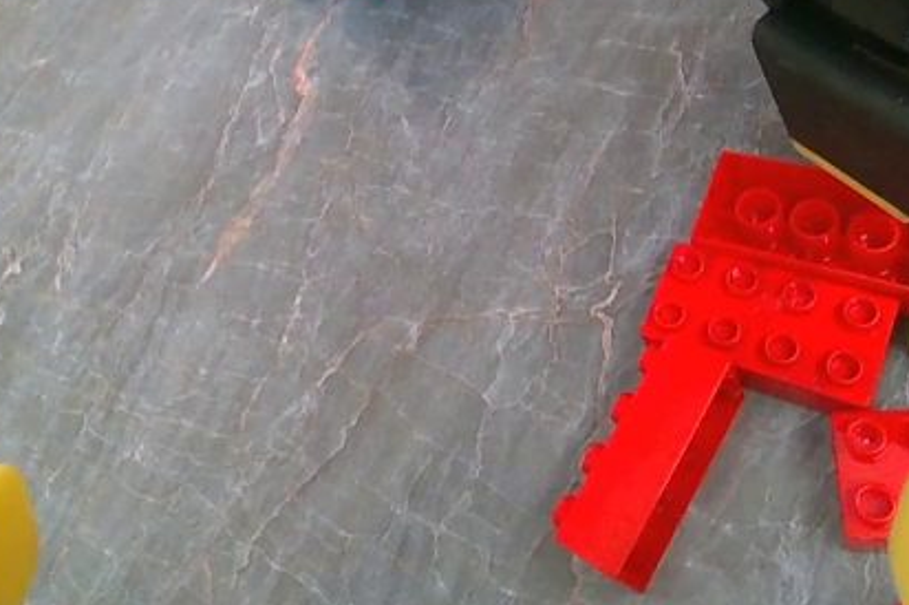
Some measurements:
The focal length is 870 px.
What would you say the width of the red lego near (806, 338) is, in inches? 1.4 inches.
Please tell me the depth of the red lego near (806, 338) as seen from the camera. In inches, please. 9.3 inches.
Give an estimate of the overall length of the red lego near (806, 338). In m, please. 0.063 meters.
